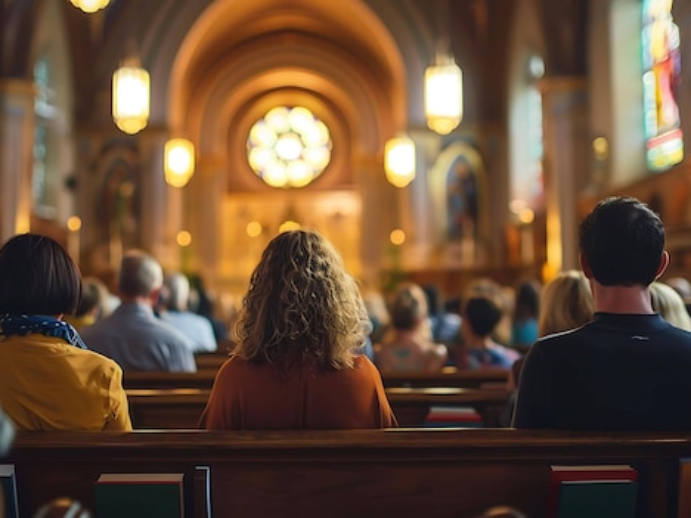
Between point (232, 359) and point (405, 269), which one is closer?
point (232, 359)

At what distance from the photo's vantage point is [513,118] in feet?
62.7

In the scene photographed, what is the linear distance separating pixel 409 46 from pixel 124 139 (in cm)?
654

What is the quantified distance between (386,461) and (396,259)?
18.4 meters

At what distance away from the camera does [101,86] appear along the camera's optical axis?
19365 mm

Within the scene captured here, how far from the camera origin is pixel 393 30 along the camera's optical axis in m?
19.9

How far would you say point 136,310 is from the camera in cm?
430

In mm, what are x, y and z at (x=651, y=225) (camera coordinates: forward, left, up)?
(2402, -798, 89)

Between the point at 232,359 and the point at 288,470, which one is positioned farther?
the point at 232,359

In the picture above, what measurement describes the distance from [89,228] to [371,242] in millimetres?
7684

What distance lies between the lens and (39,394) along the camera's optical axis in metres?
2.48

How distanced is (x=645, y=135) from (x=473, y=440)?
13.3 m

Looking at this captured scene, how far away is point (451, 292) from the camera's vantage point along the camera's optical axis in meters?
19.4

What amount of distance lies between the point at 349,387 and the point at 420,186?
17.7 m

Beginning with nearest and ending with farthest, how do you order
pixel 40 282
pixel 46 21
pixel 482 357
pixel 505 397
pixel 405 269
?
pixel 40 282, pixel 505 397, pixel 482 357, pixel 46 21, pixel 405 269

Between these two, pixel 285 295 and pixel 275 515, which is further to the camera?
pixel 285 295

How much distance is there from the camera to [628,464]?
2.10 metres

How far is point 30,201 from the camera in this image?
15746 millimetres

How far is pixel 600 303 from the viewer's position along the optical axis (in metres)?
2.44

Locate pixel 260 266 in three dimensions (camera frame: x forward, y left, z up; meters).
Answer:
(2.61, 0.25, -0.02)

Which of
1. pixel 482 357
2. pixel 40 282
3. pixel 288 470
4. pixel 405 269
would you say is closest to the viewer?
pixel 288 470

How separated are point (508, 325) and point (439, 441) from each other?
6138 millimetres

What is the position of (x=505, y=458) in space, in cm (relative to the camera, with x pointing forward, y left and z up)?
(209, -37, -46)
